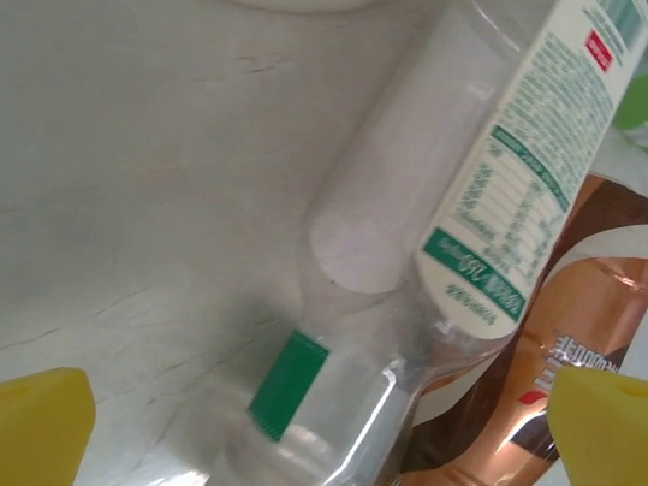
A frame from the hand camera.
If this photo were rotated 90 degrees counterclockwise, would the white-and-green labelled bottle at 516,177 end up nearer the top or bottom? Answer: Top
Hand placement for shoving the white-and-green labelled bottle at 516,177 away from the gripper: left or right side of it, from the camera's view? Answer: Left
